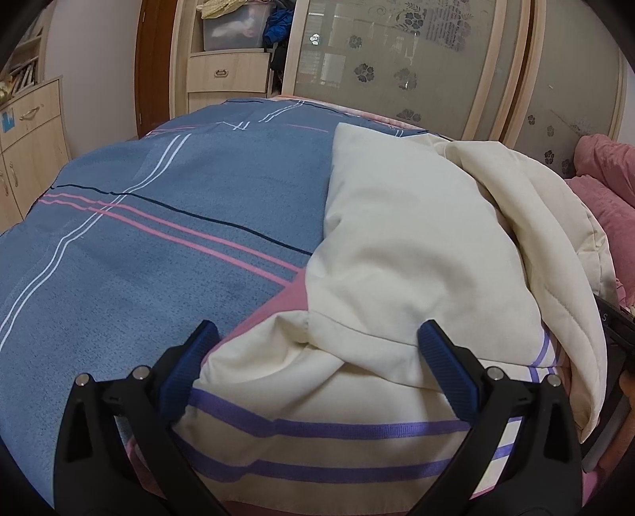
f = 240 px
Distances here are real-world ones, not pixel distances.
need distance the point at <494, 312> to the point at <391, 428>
The segment joining the point at <494, 312> and the point at <391, 428> has a length of 7.7 cm.
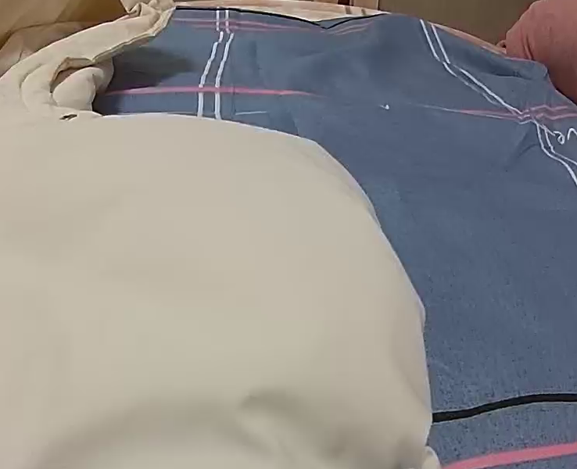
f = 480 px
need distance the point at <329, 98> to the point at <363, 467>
The segment joining the point at <329, 98> and the point at <363, 467> has a length of 34.9 cm.
